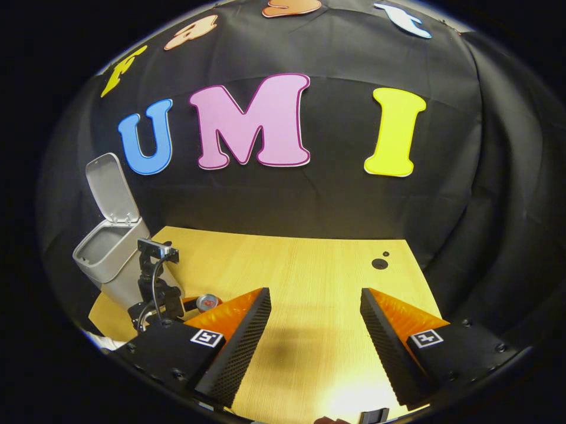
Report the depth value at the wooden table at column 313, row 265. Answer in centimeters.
About 57.7 cm.
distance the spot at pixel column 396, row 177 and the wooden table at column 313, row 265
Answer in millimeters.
About 413 mm.
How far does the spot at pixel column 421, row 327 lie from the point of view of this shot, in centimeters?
About 6.4 cm.
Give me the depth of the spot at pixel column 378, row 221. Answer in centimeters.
About 59.9 cm.
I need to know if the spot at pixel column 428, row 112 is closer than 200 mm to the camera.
No.
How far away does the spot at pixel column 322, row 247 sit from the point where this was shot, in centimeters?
About 65.4 cm.
